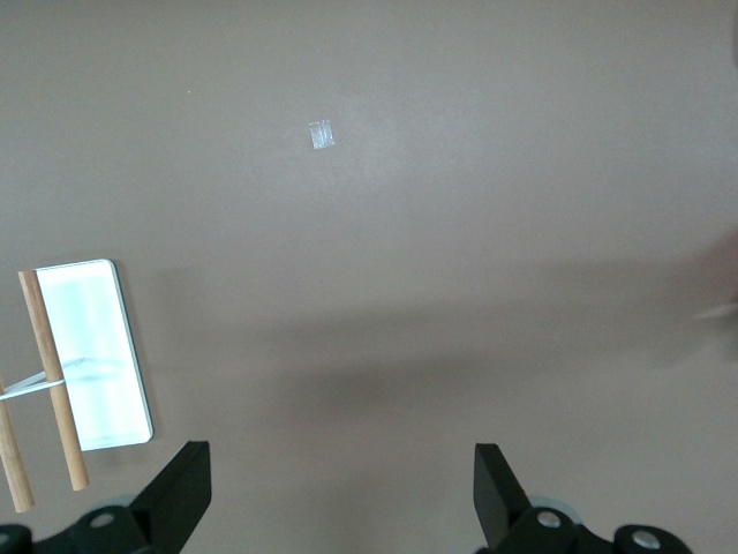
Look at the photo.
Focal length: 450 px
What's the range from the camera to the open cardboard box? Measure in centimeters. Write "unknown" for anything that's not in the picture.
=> unknown
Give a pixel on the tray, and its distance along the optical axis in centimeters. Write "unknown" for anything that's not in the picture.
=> (99, 346), 56.2 cm
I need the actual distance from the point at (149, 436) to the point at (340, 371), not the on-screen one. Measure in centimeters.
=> 26.6 cm
